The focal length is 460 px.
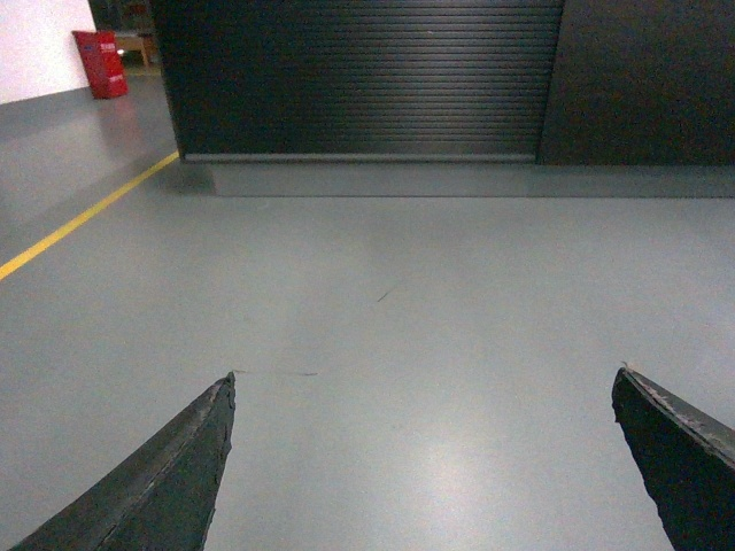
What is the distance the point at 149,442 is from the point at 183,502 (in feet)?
0.038

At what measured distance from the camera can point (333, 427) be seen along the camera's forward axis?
2.788ft

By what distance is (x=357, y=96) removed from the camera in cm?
167.7

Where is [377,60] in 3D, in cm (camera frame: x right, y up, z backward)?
(-0.1, 78.6, -161.4)

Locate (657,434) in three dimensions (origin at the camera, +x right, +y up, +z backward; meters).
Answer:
(0.050, -0.027, -0.082)

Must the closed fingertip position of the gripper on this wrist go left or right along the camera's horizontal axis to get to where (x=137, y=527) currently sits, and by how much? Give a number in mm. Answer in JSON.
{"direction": "left", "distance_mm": 44}

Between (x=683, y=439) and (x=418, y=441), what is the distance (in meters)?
0.787

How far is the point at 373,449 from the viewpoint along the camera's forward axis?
0.807 metres

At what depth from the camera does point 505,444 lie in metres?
0.807

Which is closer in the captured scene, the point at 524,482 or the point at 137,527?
the point at 137,527

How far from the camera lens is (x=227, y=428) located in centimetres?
9.9

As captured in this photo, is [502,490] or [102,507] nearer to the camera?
[102,507]

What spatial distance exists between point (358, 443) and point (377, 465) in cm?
5.7

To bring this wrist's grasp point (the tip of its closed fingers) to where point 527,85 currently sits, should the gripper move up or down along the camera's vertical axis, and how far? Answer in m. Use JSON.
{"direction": "up", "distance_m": 0.724}

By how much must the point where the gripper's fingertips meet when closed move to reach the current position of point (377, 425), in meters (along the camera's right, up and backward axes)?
(-0.009, -0.240, -0.755)

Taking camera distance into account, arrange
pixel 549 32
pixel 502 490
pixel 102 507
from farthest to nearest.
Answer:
pixel 549 32, pixel 502 490, pixel 102 507

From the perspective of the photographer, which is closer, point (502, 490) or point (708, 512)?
point (708, 512)

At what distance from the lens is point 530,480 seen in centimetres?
74.3

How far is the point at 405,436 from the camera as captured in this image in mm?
830

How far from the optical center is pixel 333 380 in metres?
0.952

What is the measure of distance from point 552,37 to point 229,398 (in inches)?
70.08

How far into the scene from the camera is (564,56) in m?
1.536

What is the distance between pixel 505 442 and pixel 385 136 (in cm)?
126.8

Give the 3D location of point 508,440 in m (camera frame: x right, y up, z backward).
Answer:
(0.231, -0.277, -0.814)

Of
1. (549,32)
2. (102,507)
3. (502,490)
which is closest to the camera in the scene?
(102,507)

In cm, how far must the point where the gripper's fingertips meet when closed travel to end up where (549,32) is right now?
176.0

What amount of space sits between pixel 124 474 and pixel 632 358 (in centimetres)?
111.0
